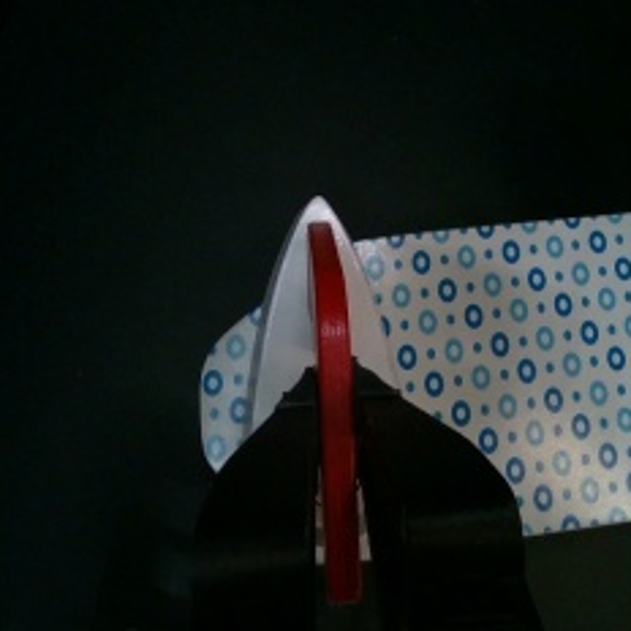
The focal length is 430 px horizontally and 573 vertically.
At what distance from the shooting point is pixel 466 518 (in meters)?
0.072

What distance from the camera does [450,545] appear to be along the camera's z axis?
0.071m

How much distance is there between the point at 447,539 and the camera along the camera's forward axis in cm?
7.1

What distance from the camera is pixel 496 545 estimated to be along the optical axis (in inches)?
2.80

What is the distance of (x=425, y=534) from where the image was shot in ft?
0.235
